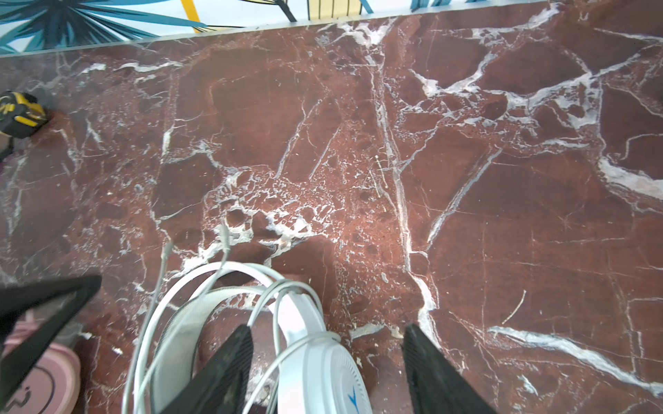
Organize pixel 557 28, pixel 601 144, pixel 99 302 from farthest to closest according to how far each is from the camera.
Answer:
pixel 99 302 > pixel 557 28 > pixel 601 144

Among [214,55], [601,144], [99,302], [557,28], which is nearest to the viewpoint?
[601,144]

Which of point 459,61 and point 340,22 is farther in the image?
point 340,22

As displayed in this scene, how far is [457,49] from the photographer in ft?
0.87

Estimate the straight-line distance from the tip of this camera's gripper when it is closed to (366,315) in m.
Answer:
0.15

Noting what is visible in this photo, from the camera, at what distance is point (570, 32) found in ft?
0.80

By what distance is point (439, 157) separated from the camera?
0.24m

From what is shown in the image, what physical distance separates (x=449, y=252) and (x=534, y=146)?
0.13 meters

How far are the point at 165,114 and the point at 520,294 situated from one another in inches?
18.15

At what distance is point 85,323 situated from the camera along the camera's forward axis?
28.7 centimetres

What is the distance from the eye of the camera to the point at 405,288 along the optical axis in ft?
0.73

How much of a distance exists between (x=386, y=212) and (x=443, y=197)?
58mm

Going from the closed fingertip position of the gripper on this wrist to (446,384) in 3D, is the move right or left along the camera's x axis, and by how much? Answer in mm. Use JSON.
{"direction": "right", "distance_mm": 34}

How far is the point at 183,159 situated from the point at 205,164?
37 mm

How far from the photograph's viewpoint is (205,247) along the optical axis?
27.6cm

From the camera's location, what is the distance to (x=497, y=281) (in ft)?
0.69

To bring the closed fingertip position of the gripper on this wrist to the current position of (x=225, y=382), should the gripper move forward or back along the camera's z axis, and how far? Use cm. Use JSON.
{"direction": "back", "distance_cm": 2.2}

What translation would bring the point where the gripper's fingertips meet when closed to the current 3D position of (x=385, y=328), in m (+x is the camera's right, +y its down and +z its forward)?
(0.058, 0.061, 0.126)

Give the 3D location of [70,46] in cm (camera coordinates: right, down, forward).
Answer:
(-45.2, -25.9, 41.3)

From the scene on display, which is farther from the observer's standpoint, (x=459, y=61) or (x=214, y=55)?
(x=214, y=55)

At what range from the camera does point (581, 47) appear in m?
0.24

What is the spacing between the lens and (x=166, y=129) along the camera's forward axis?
0.33 m

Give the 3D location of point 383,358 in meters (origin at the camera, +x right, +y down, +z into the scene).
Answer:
(0.054, 0.135, 0.215)

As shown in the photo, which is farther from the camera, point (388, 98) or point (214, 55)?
point (214, 55)

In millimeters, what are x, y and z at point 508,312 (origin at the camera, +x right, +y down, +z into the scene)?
(160, 90, 204)

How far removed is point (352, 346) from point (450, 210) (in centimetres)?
15.6

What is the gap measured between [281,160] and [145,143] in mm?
209
